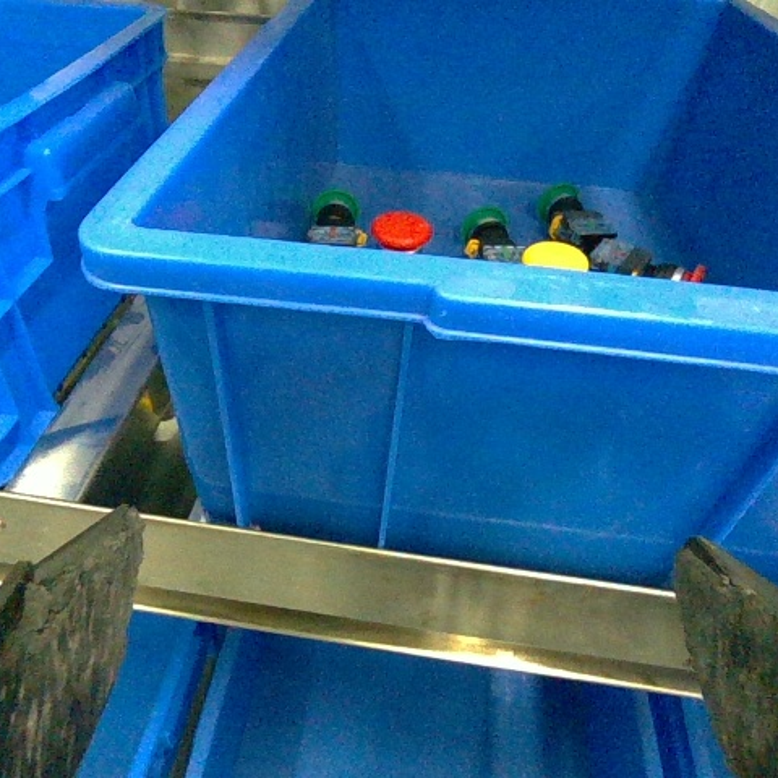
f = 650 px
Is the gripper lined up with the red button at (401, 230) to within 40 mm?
No.
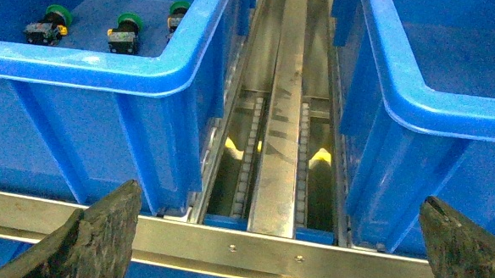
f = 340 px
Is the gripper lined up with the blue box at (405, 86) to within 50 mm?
No.
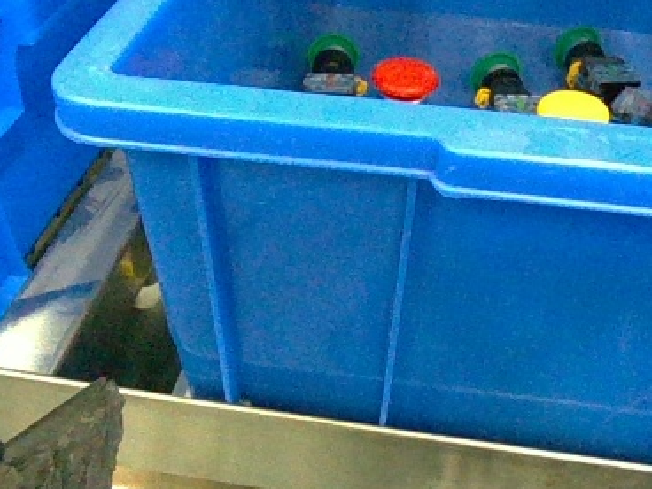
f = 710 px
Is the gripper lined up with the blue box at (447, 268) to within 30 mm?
No.
